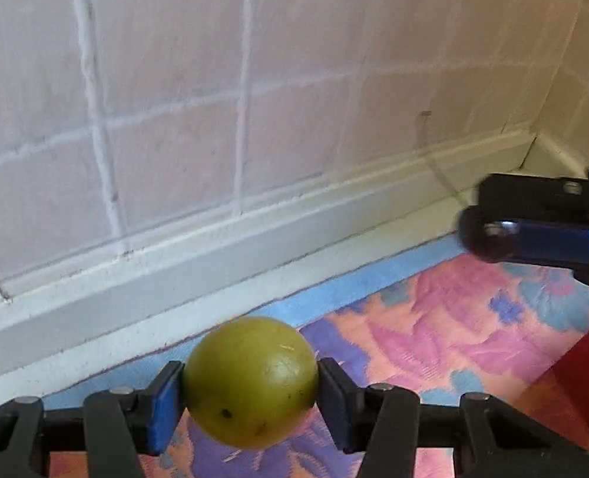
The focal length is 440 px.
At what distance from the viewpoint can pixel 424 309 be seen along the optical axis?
0.287m

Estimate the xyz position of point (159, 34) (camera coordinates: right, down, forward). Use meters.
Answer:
(-0.055, -0.087, 0.165)

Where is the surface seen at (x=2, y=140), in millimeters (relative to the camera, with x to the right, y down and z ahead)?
(-121, -44, 152)

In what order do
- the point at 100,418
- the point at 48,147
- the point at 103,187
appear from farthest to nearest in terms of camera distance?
the point at 103,187 → the point at 48,147 → the point at 100,418

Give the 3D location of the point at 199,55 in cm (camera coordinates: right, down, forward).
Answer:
(-4.1, -8.4, 18.4)

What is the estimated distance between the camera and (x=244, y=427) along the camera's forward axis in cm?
12.5

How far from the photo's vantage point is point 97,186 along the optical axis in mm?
198

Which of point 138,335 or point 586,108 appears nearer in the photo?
point 138,335

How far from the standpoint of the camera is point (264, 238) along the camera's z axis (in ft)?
0.919

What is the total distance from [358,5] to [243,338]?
0.599ft

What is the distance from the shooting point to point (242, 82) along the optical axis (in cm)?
20.8

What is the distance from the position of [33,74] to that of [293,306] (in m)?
0.199

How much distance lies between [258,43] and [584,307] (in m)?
0.325

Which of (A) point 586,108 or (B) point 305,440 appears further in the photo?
(A) point 586,108

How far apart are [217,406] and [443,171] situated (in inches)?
11.80

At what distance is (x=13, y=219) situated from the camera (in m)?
0.180

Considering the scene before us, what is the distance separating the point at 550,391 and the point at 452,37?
252 millimetres

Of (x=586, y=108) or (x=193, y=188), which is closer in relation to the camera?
(x=193, y=188)

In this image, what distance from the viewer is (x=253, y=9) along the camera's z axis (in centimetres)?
18.2

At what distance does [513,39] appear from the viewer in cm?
31.1

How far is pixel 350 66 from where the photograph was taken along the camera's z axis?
0.790 ft

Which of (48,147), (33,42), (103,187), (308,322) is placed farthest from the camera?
(308,322)

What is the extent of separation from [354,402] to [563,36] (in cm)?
44.0
